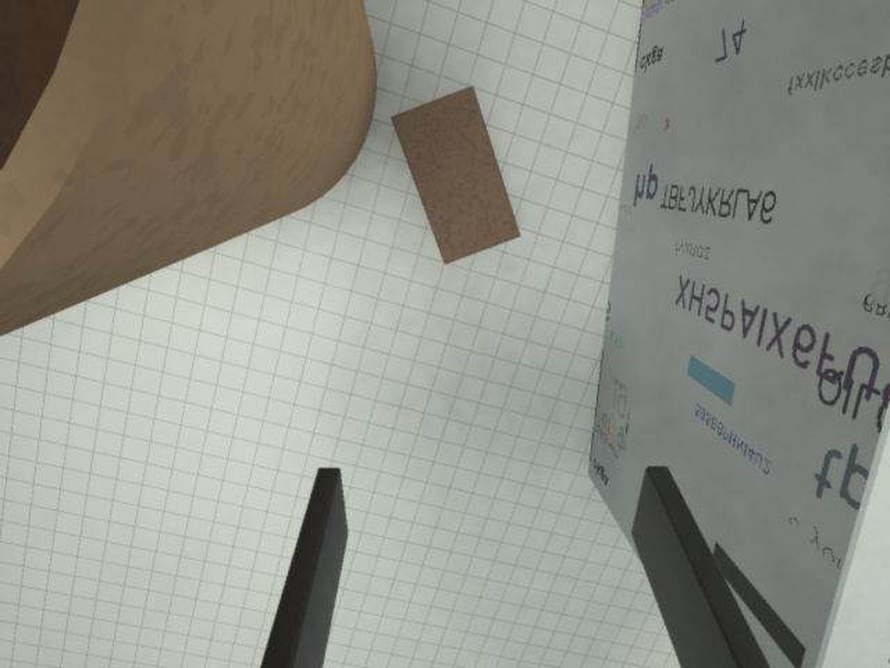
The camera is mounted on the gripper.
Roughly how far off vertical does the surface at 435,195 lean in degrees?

90°

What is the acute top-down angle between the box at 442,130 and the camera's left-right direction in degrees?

70°

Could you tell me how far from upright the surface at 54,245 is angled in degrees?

0°

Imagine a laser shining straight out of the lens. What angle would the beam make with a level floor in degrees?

73°

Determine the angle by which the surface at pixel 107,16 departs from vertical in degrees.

90°

